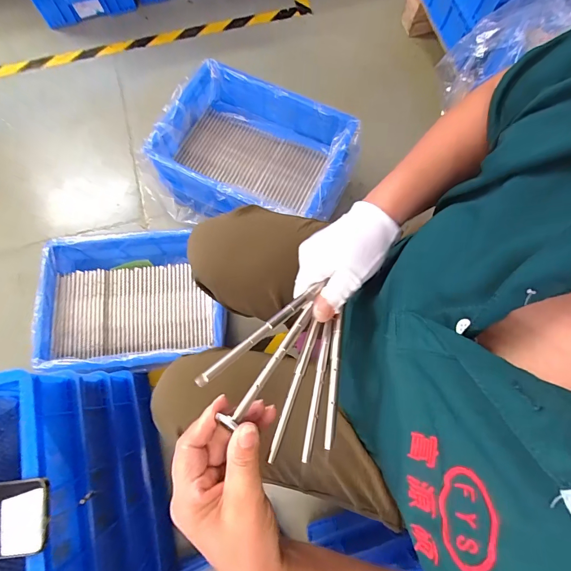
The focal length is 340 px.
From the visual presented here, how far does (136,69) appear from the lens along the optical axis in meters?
1.036

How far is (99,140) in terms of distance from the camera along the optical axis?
1015 millimetres

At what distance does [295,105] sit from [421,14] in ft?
2.131

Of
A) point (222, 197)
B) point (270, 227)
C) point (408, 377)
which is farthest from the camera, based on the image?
point (222, 197)

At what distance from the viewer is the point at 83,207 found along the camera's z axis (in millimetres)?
957

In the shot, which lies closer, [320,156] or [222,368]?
[222,368]

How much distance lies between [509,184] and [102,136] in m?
1.117

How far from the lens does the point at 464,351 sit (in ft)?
0.618

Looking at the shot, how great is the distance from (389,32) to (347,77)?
19.2 centimetres

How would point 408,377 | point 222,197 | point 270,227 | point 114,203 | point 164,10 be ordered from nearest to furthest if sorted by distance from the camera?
point 408,377, point 270,227, point 222,197, point 114,203, point 164,10

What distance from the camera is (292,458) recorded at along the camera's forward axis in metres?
0.399

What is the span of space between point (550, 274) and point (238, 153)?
0.804m

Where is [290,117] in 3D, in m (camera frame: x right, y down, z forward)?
(0.013, -0.415, 0.849)

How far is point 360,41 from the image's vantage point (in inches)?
42.97

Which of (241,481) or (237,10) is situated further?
(237,10)

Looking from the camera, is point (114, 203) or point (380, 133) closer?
point (114, 203)

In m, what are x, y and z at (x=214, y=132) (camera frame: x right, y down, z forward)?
(-0.175, -0.378, 0.851)

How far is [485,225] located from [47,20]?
4.594ft

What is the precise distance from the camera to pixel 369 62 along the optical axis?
111.7cm

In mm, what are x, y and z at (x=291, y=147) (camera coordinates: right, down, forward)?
(15, -342, 854)

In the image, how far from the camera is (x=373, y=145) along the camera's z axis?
3.681ft

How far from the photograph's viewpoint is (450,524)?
191mm

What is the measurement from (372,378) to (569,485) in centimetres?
17.2
